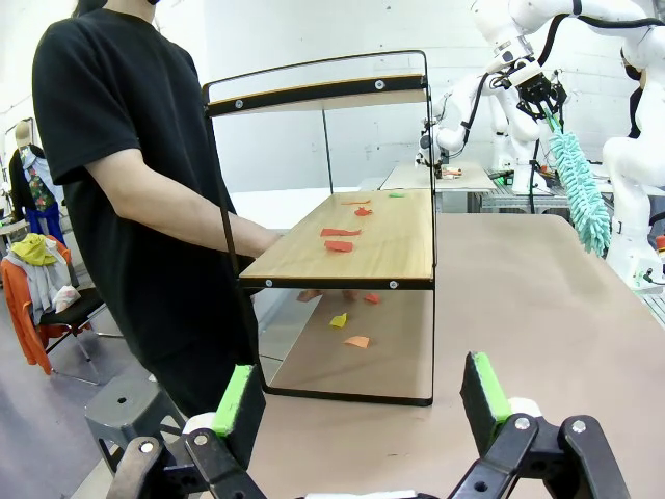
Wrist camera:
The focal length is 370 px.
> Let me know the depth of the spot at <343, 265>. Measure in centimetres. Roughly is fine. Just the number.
39
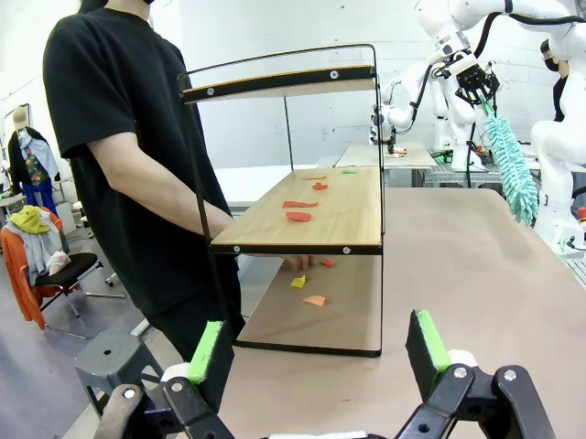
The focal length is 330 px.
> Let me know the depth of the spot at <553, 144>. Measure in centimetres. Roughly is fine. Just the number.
72
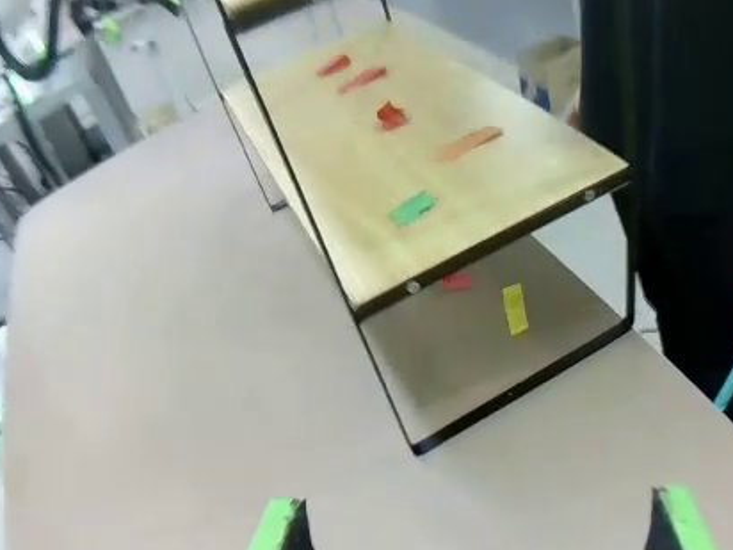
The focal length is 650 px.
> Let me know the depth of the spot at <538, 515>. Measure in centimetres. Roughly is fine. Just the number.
41
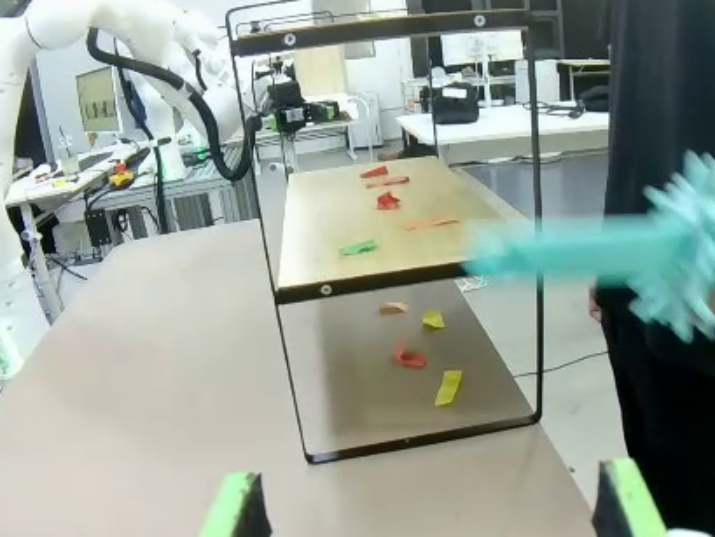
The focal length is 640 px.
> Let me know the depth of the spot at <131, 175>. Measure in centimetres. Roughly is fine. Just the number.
260
